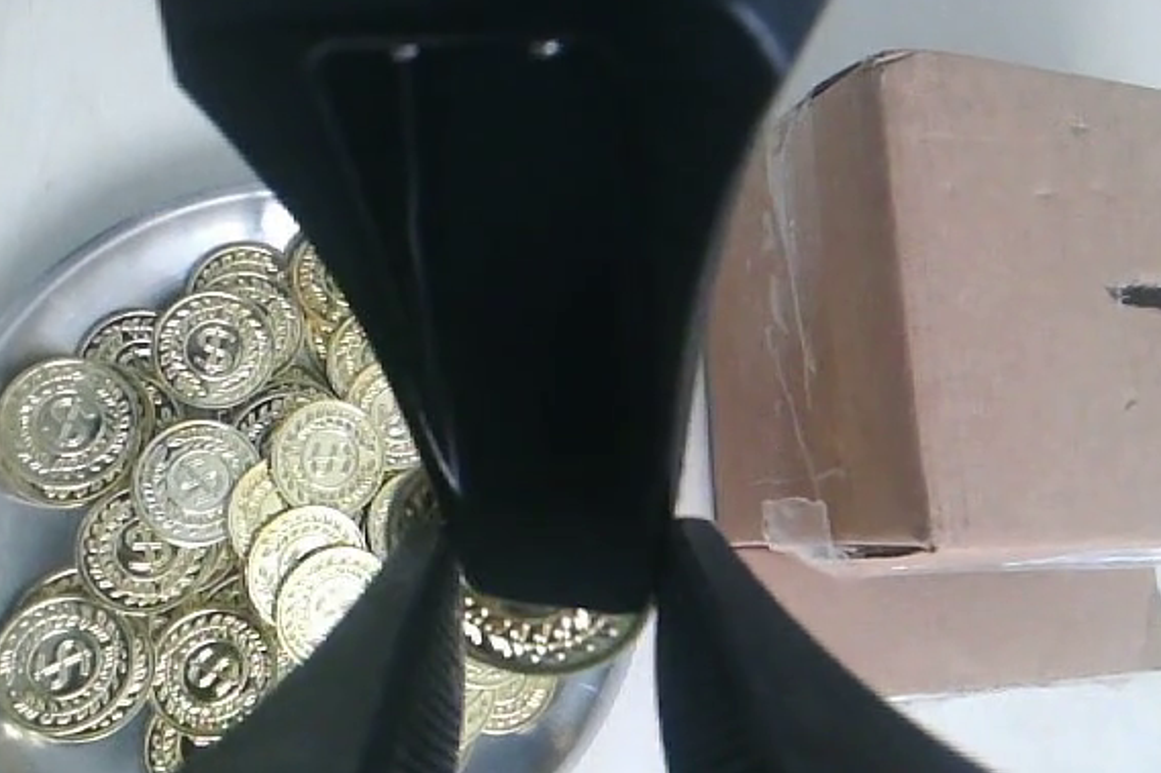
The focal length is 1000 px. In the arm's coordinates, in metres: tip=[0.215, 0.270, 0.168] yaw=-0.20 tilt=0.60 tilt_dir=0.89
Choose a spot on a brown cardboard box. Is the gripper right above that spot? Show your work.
Brown cardboard box: pixel (941, 396)
Spot straight below the gripper: (557, 598)
Gap right in the image ≈ 0.138 m
Gap up in the image ≈ 0.038 m
Image right, in the arm's axes = (cos(yaw), sin(yaw)) = (cos(-0.20), sin(-0.20)) = (0.980, -0.199)
Image up, in the arm's axes = (-sin(yaw), cos(yaw)) = (0.199, 0.980)
Move = gap right · image right + gap up · image up = 0.138 · (0.980, -0.199) + 0.038 · (0.199, 0.980) = (0.143, 0.010) m
Goal = tip + move = (0.215, 0.270) + (0.143, 0.010) = (0.358, 0.280) m
Length of the move = √(0.143² + 0.010²) = 0.143 m
Lined up (within 0.02 m)? 0.143 ≥ 0.02, so no
